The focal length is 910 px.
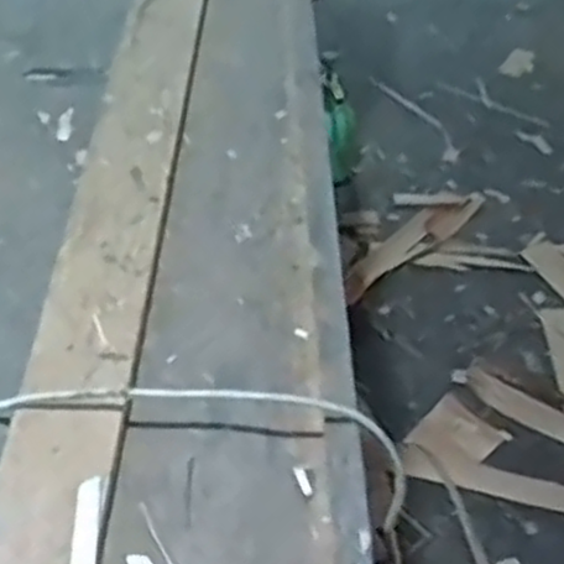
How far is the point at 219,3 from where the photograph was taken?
137.4cm

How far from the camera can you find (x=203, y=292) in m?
0.948

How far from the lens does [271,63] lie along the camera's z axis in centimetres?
123.6

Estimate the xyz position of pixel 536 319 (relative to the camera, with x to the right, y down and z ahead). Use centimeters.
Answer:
(55.7, 8.7, 208.8)

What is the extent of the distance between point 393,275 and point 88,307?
1.289m

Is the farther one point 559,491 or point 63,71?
point 559,491

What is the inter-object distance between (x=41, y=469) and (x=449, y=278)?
1483mm

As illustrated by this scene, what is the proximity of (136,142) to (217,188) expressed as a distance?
11.9cm

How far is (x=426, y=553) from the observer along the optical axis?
164.3 centimetres

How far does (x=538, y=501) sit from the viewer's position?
174.1cm

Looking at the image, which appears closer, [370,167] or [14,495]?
[14,495]

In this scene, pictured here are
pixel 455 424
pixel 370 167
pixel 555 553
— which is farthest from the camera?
pixel 370 167

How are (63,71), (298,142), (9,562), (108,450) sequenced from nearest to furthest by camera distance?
(9,562) < (108,450) < (298,142) < (63,71)

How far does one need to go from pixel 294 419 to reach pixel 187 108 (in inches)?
19.92

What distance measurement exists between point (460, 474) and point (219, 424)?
1045mm

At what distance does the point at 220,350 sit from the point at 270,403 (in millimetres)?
91

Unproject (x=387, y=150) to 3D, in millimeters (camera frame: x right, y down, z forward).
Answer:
(296, -371, 2687)

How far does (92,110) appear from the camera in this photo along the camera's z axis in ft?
3.855

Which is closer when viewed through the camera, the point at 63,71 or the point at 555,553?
the point at 63,71

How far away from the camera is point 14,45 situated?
4.433 feet

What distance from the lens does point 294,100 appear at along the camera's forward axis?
46.82 inches

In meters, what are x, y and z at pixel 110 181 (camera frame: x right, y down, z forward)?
(-0.199, -0.117, 1.056)

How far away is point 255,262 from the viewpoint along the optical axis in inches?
39.06
